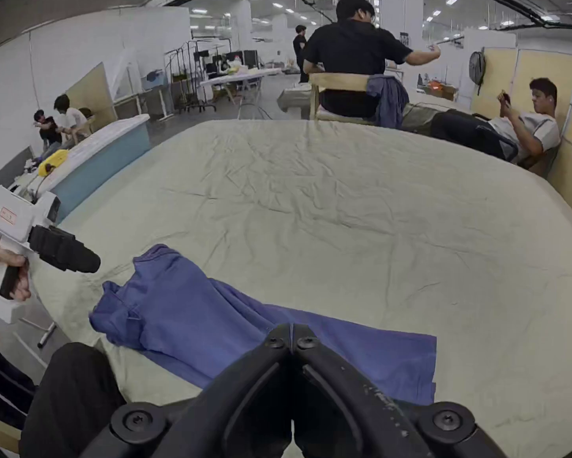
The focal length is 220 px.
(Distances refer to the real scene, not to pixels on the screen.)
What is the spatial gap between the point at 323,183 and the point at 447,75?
676.6cm

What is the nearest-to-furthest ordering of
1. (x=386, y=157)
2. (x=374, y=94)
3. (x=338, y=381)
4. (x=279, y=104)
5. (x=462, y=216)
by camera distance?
(x=338, y=381) < (x=462, y=216) < (x=386, y=157) < (x=374, y=94) < (x=279, y=104)

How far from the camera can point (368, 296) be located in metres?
0.315

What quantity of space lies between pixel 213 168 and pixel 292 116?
5.816 feet

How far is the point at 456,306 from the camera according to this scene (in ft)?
0.903

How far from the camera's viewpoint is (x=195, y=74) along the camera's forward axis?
171.11 inches

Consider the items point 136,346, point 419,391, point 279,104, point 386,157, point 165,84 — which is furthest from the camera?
point 165,84

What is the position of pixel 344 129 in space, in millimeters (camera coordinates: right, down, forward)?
(248, -425, 873)

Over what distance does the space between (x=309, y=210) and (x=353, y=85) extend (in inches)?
36.67

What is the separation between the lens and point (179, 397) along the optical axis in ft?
0.718

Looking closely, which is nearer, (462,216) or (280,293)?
(280,293)

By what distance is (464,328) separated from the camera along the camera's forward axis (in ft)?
0.806

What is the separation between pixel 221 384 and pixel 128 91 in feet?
18.074

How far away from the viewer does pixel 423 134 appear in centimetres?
161.0

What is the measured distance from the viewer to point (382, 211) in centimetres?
45.7

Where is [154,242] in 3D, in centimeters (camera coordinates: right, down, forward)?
(-28.8, 3.0, 43.7)

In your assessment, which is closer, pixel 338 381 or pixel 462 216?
pixel 338 381

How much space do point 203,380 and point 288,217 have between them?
336 mm

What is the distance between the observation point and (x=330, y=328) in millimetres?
276

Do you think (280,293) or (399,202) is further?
(399,202)

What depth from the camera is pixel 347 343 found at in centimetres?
25.6

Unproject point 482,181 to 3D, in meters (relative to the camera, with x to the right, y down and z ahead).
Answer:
(0.657, -0.161, 0.548)

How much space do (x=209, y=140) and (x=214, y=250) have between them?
2.156 feet
